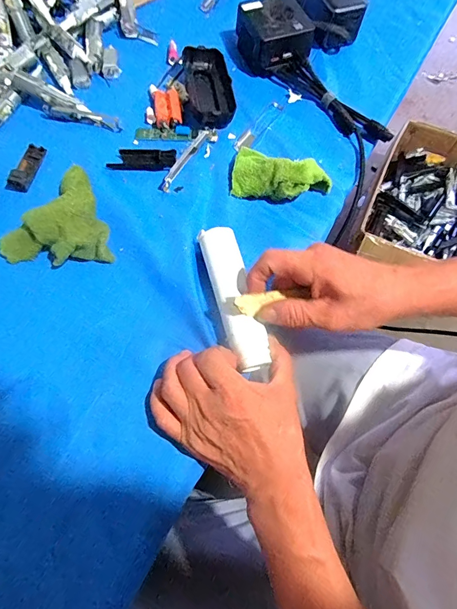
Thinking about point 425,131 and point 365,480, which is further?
point 425,131

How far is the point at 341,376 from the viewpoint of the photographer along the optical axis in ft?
1.38

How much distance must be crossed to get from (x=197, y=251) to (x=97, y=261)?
10.0cm

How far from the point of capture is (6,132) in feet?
1.33

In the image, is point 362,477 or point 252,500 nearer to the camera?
point 252,500

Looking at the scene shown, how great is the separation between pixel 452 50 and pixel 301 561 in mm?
1799

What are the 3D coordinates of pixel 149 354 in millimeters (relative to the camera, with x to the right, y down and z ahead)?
(-73, 46, 330)

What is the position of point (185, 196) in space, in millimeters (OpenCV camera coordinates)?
(-46, -117, 388)

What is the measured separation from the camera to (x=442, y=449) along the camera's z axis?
326mm

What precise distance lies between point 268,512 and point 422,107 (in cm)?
150.7

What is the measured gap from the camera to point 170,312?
13.40 inches

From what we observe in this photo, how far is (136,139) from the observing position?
415mm

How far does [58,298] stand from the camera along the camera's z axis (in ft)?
1.15

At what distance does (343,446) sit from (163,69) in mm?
514

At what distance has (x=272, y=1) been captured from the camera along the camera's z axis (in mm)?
438

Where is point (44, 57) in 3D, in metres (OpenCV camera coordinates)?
(-0.228, -0.305, 0.441)

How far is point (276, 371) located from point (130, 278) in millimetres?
167

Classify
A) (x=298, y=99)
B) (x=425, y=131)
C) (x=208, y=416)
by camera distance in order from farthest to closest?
1. (x=425, y=131)
2. (x=298, y=99)
3. (x=208, y=416)

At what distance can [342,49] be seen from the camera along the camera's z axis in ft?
1.58

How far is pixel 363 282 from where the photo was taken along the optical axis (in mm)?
281

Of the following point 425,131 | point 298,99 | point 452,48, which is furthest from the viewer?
point 452,48

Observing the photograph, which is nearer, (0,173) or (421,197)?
(0,173)

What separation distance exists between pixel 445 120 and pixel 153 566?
1.59 metres
